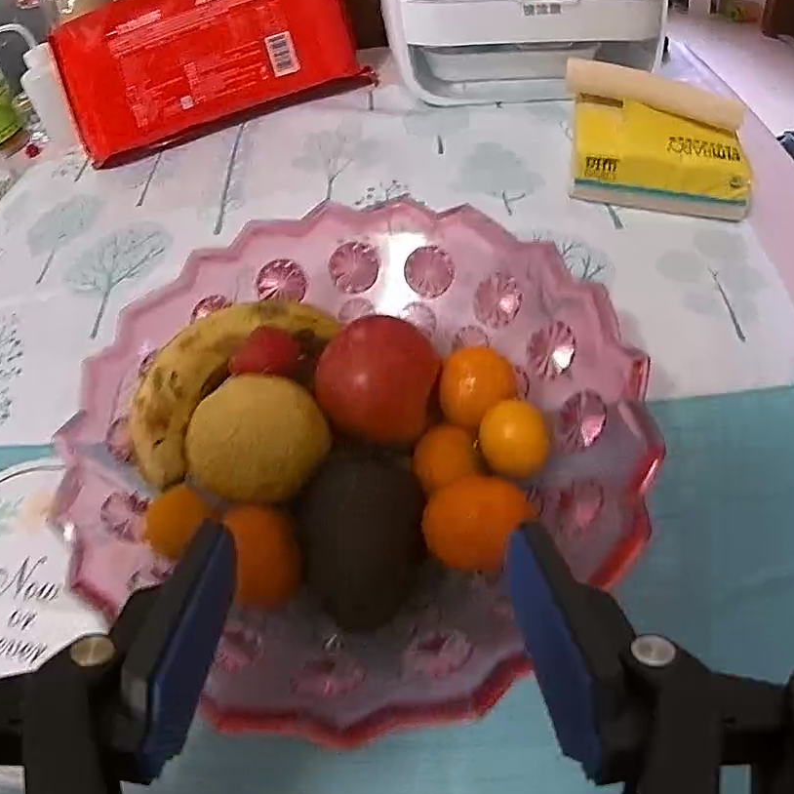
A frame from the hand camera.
Operator: Given a 2 cm finger opening, is the red apple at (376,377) too wide?
Robot: yep
Operator: If the robot picked up the pink fruit bowl at (452,272) and carried it over to the large orange at (467,523), would it move up or down in the image?
Robot: down
Operator: With respect to the image's vertical axis, is the red apple displaced down or up from the large orange at (467,523)?
Robot: up
